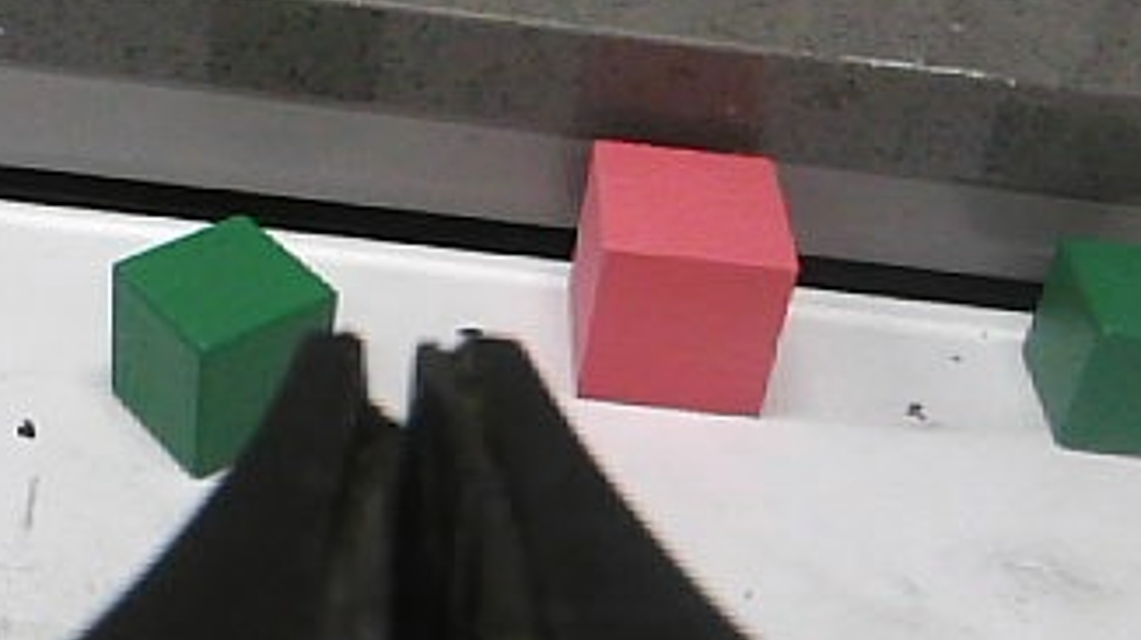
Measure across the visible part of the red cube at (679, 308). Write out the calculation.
True size: about 8.0 cm
Opposite edges: (668, 403), (699, 153)
Size in the image = sqrt((699 - 668)^2 + (403 - 153)^2) = 252 px
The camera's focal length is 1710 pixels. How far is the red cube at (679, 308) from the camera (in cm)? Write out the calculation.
Distance = focal length * true size / size in the image = 1710 * 8.0 / 252 = 54.3 cm
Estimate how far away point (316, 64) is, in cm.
56.8
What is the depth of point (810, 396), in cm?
55.4
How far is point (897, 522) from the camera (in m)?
0.510
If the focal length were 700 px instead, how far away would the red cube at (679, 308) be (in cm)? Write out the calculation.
Distance = focal length * true size / size in the image = 700 * 8.0 / 252 = 22.2 cm
